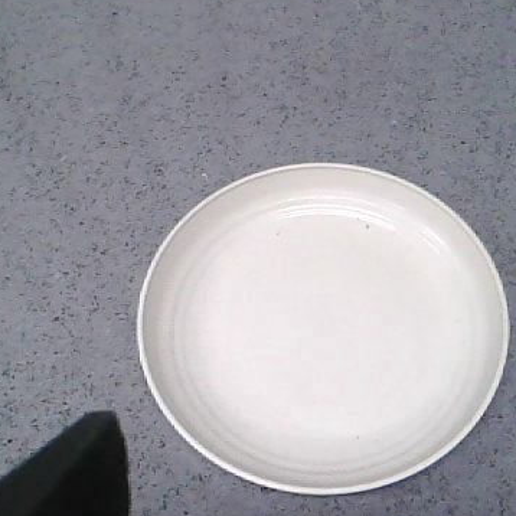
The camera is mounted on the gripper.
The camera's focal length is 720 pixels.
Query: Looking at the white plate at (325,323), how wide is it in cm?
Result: Approximately 19.2 cm
